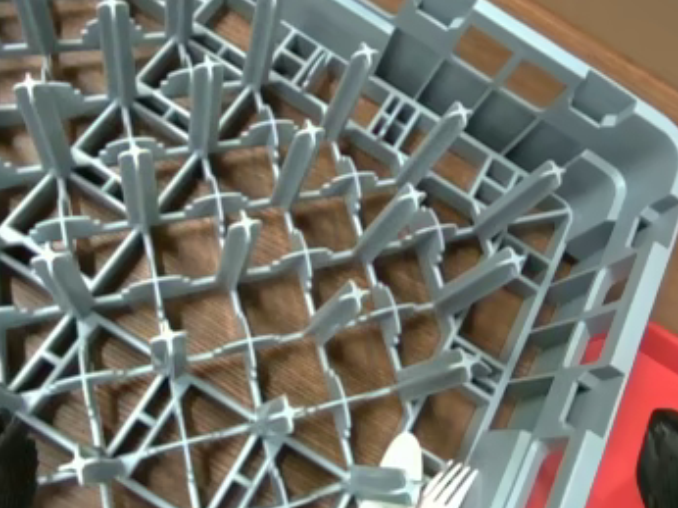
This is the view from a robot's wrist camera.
Input: Does pushing the gripper 40cm ahead make its fingertips overshoot the rack at x=629, y=157?
Output: Yes.
Input: Going sideways, which direction moves the gripper away from the rack at x=629, y=157: right or left?
Output: Left.
